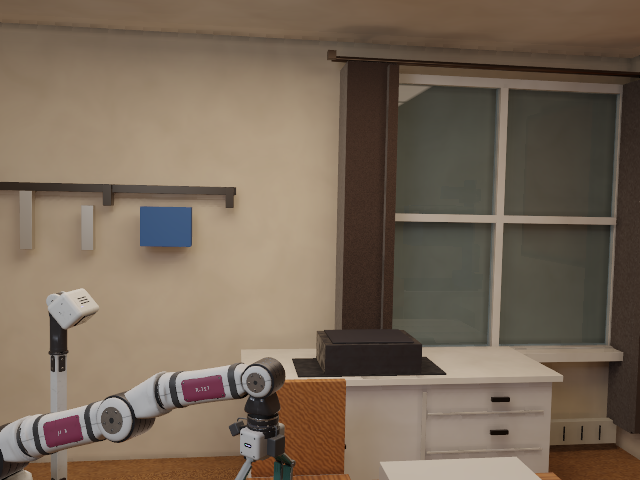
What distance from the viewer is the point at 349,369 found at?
319.9cm

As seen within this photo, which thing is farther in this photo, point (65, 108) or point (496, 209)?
point (496, 209)

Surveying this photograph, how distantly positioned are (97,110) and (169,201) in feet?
2.298

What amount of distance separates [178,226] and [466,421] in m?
1.998

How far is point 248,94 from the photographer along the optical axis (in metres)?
3.867

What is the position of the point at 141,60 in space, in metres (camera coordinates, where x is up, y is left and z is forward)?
(1.108, 1.101, 3.768)

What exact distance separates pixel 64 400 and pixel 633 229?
3.630 meters

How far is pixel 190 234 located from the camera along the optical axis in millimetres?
3705

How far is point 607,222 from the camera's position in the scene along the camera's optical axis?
414.1 centimetres

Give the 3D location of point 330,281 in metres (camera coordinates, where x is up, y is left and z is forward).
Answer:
(-0.273, -0.069, 4.012)

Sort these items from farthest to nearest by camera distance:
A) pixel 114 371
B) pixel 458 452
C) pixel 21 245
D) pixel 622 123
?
pixel 622 123 → pixel 114 371 → pixel 21 245 → pixel 458 452

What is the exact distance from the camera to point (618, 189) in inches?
163.22

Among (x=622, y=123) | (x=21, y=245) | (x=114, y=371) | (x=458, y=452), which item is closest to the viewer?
(x=458, y=452)

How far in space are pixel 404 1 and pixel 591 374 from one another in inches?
113.28

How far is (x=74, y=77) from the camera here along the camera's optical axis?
3.722 metres

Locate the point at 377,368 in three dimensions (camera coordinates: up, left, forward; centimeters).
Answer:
(-67.7, -30.3, 321.9)

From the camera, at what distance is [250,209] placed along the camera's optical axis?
12.839ft

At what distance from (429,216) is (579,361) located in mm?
1386

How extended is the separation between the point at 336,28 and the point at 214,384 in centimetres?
287.9

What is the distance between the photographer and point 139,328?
386.5 cm

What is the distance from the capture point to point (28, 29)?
3.670m

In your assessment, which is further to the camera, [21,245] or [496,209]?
[496,209]
